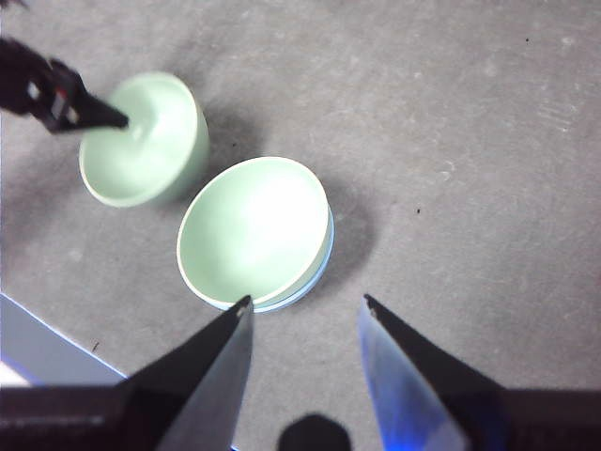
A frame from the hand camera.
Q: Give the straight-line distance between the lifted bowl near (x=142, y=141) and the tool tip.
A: About 0.40 m.
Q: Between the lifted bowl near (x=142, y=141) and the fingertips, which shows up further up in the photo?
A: The lifted bowl near (x=142, y=141).
